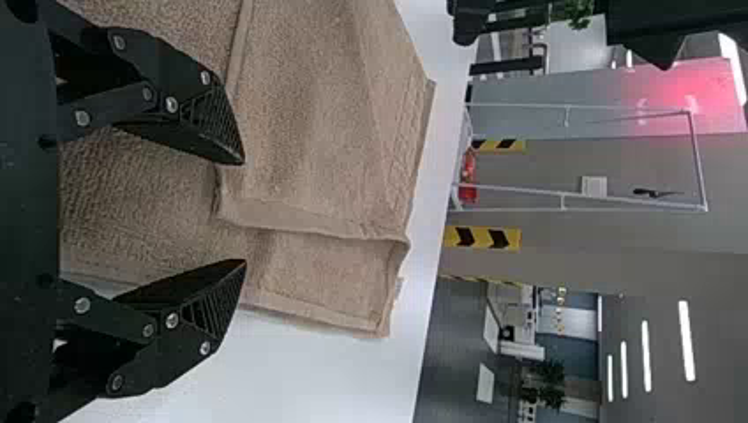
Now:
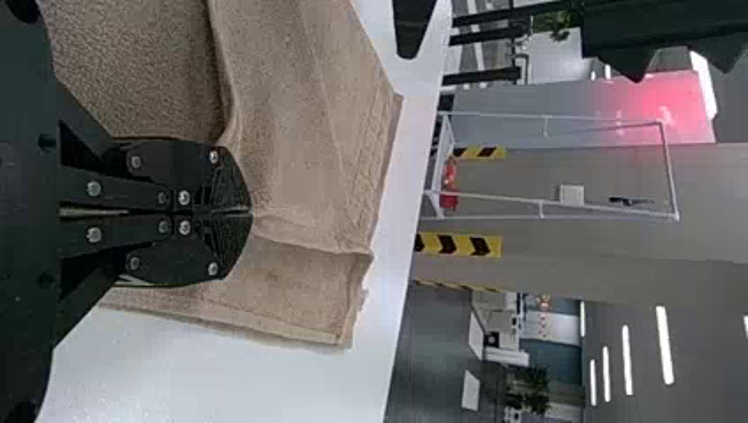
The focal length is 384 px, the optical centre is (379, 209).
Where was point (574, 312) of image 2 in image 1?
[590, 307]
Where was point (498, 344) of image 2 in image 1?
[513, 338]
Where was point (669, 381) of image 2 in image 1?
[690, 378]
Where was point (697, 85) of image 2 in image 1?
[728, 73]
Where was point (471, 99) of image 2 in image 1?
[489, 90]
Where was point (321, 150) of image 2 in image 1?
[364, 135]
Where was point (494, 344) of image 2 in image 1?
[509, 338]
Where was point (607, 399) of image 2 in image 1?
[625, 395]
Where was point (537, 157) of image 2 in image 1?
[557, 148]
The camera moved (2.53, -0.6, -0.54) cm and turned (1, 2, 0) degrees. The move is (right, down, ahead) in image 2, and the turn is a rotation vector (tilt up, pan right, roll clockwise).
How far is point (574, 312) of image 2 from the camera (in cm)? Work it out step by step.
Match in image 1: (590, 307)
Lens distortion: small
Without the rotation = (590, 307) rotated by (-1, -2, 0) degrees = (574, 312)
Parallax in x = 574 − 574 = 0 px, too small to triangulate
Depth by eye ≈ 1342.7 cm
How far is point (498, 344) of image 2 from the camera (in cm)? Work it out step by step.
Match in image 1: (513, 338)
Lens distortion: small
Without the rotation = (513, 338) rotated by (-1, -2, 0) degrees = (499, 344)
Parallax in x = 499 − 498 = 1 px, too small to triangulate
Depth by eye ≈ 869.6 cm
